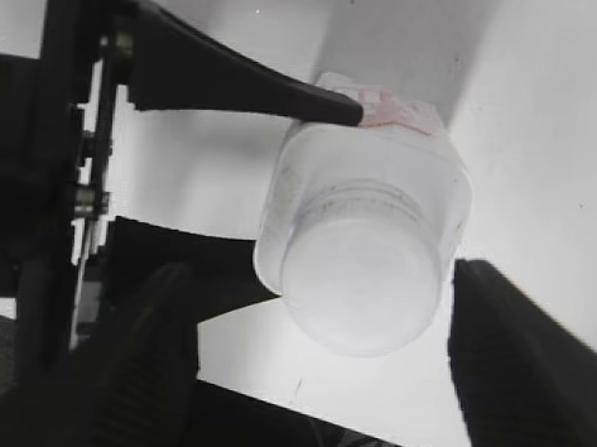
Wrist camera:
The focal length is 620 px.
depth check: the bottle near x=366, y=182 beyond the spot at x=189, y=149?
A) Yes
B) No
Answer: B
closer to camera: the spot at x=475, y=70 or the cap near x=361, y=289?
A) the cap near x=361, y=289
B) the spot at x=475, y=70
Answer: A
Figure out the depth difference between the spot at x=379, y=417 and the closer spot at x=562, y=9
A) 11.7 centimeters
B) 3.7 centimeters
C) 5.4 centimeters
D) 8.0 centimeters
Answer: D
